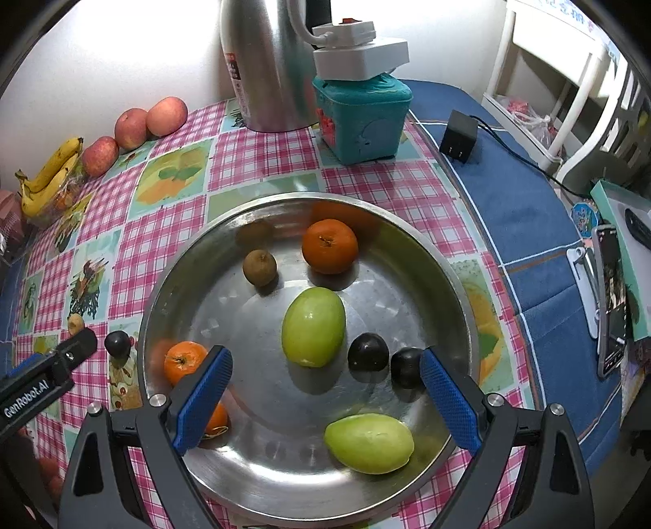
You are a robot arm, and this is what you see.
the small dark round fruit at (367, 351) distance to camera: 15.0 cm
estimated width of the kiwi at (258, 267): 2.6 cm
